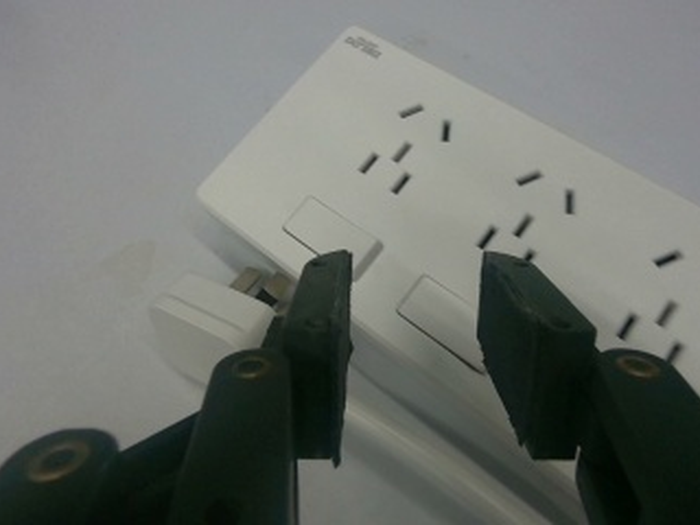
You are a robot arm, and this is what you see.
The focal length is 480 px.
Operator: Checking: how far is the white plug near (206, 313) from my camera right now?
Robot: From where the picture was taken, the white plug near (206, 313) is about 5.1 inches away.
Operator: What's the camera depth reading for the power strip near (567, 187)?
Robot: Measured from the camera, the power strip near (567, 187) is 5.4 inches away.
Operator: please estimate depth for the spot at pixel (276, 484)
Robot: The spot at pixel (276, 484) is at a depth of 2.0 inches.
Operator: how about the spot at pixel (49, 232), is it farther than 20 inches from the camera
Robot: no
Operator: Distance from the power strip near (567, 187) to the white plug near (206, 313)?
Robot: A string stretched from the white plug near (206, 313) to the power strip near (567, 187) would measure 4.3 inches.
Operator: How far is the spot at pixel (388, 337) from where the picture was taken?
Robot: The depth at the spot at pixel (388, 337) is 5.2 inches.
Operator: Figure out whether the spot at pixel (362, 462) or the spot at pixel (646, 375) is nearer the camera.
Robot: Checking the spot at pixel (646, 375) against the spot at pixel (362, 462), the one with less depth is the spot at pixel (646, 375).
